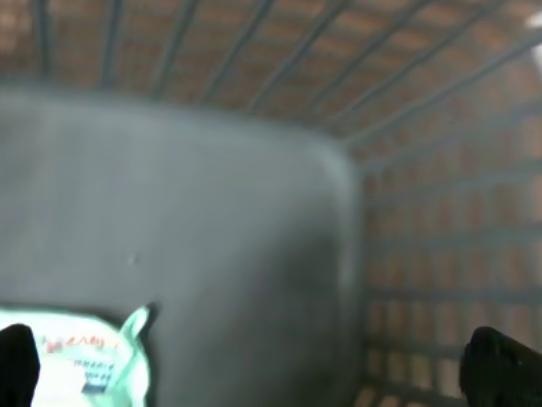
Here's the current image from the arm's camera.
Say the packet at column 93, row 386 is blown leftward. Does it drift toward the middle or the edge of the image? Answer: the edge
Pushing it toward the image centre, which direction does the packet at column 93, row 386 go: right or left? Answer: right
